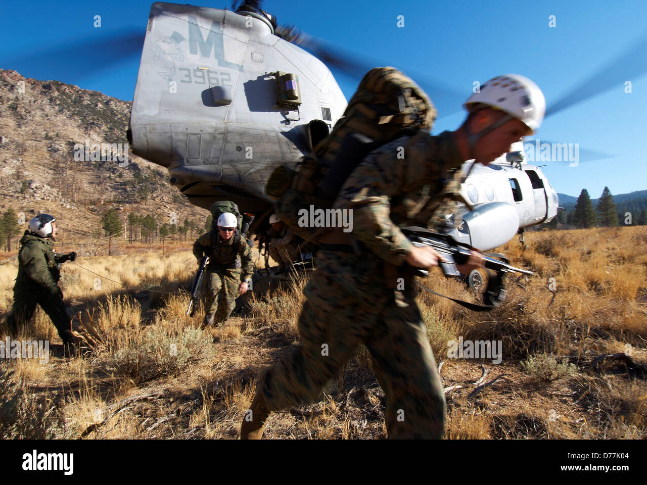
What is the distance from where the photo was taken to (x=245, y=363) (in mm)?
3751

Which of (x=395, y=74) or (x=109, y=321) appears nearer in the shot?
(x=395, y=74)

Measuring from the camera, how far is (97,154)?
5.13 m

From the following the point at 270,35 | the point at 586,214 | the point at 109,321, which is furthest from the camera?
the point at 586,214

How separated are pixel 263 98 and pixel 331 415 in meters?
4.77

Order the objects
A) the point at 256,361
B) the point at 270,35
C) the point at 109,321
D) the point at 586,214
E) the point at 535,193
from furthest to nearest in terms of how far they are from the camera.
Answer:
the point at 586,214
the point at 535,193
the point at 270,35
the point at 109,321
the point at 256,361

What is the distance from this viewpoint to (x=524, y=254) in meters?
9.44

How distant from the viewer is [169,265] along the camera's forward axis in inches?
519

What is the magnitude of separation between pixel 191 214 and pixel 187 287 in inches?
3036

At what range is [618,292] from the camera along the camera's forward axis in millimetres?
5291

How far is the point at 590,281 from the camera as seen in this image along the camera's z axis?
239 inches

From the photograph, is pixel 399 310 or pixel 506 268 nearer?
pixel 399 310

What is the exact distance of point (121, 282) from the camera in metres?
9.02

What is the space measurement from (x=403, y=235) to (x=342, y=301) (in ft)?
1.60

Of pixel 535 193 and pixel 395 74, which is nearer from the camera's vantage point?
pixel 395 74

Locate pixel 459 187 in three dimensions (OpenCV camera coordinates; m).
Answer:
(0.76, -0.31, 1.85)

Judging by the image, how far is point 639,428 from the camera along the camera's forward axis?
230 cm

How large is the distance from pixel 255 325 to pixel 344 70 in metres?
4.56

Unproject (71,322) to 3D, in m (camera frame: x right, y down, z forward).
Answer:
(-3.60, 1.14, 4.72)

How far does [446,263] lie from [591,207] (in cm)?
6080

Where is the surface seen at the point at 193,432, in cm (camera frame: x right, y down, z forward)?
(-99, 145, 253)

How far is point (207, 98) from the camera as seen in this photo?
5004 millimetres

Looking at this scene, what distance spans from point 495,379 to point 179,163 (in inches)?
187
